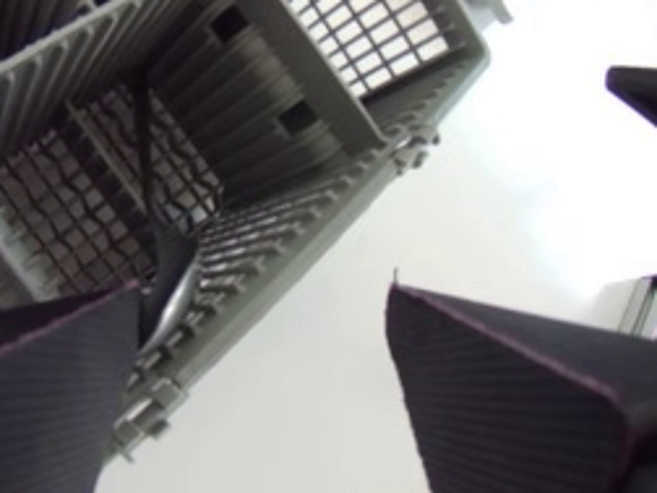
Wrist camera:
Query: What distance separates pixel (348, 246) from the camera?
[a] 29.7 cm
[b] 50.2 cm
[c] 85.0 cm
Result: a
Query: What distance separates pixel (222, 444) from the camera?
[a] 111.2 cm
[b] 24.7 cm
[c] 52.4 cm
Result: b
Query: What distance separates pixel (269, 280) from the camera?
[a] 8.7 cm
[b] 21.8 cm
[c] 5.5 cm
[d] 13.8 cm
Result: d
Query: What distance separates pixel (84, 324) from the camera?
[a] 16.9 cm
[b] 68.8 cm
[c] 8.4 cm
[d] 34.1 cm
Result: c
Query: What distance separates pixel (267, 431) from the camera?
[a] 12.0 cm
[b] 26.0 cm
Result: b
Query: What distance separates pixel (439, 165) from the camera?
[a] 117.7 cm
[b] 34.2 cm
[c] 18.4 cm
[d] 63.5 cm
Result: b
